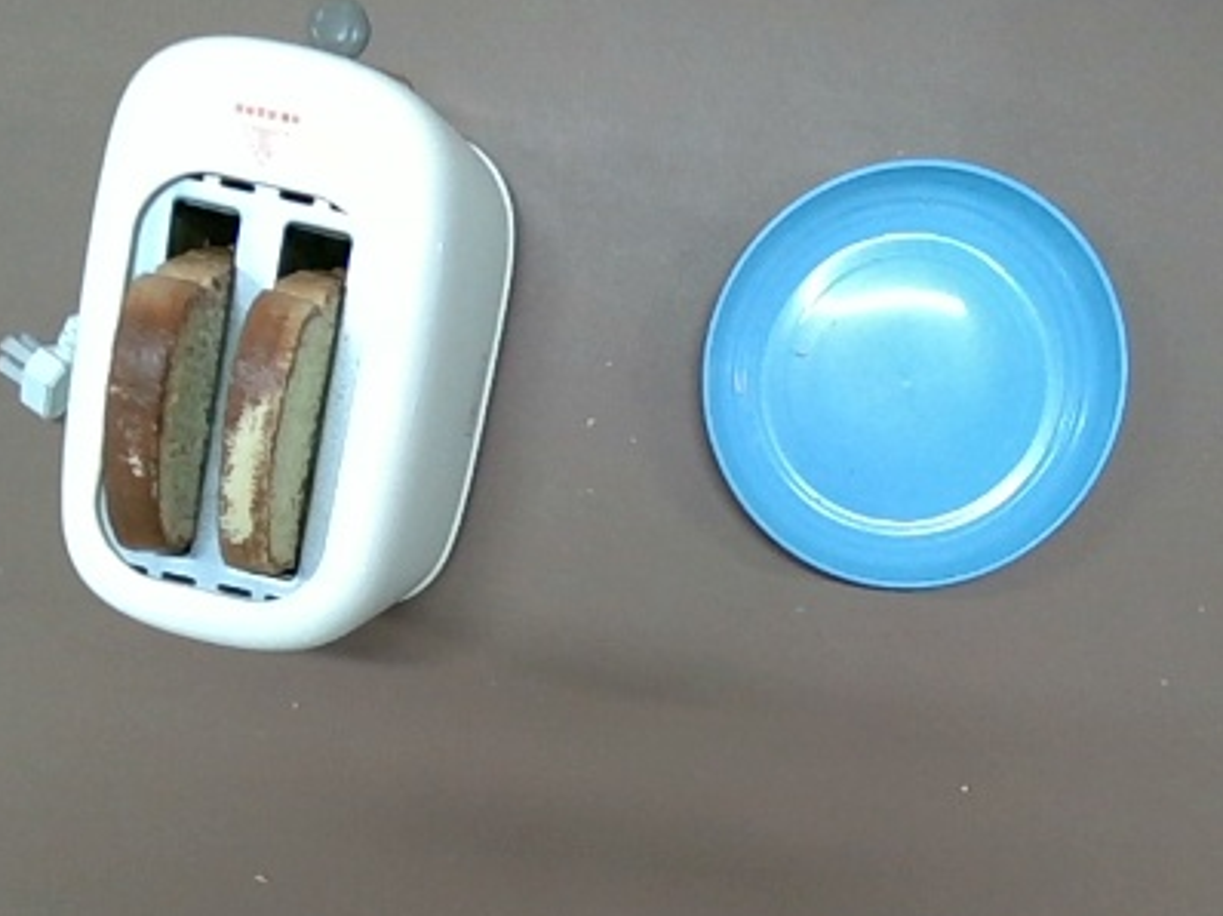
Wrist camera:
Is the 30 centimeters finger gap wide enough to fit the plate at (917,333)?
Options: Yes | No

Yes

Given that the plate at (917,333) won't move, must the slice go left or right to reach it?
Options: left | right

right

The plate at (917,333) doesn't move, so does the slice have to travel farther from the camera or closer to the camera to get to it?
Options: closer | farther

farther

